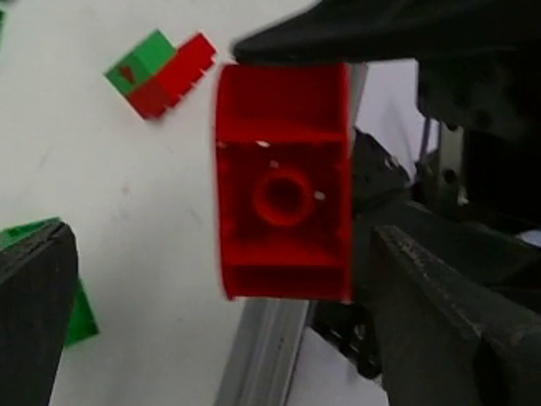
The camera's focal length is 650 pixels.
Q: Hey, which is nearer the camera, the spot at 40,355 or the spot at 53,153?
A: The spot at 40,355
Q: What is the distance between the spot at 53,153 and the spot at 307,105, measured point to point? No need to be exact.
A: Around 23cm
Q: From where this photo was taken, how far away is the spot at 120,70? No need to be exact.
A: Around 40cm
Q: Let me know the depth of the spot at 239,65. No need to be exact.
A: Around 16cm
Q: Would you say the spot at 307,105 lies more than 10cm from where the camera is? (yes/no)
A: Yes
